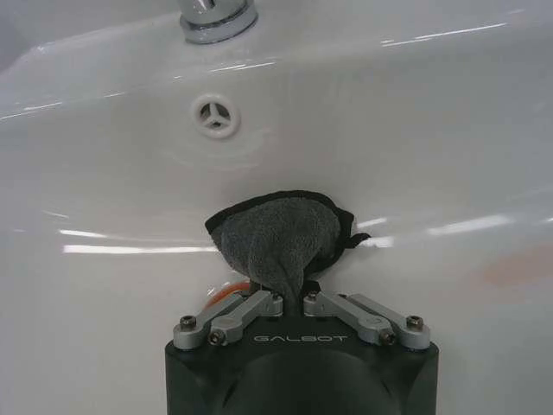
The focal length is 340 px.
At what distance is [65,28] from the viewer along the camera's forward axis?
0.846ft

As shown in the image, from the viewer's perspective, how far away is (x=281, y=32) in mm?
198

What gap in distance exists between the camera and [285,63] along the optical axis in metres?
0.191

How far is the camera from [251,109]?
7.87 inches

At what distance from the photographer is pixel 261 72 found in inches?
7.70
